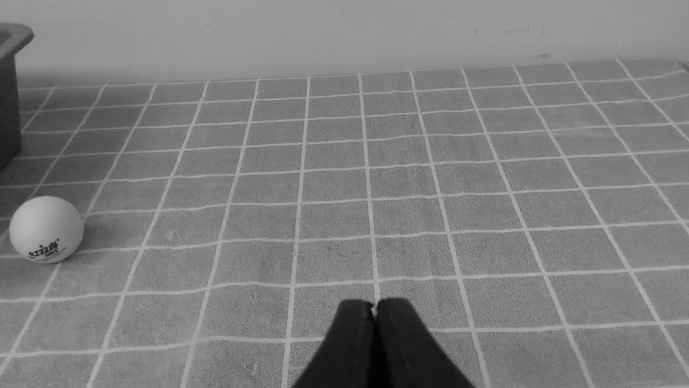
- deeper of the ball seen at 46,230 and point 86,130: point 86,130
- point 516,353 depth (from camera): 301 millimetres
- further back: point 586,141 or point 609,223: point 586,141
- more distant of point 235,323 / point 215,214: point 215,214
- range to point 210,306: 333 millimetres
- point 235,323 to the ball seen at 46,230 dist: 125 millimetres
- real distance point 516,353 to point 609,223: 126 millimetres
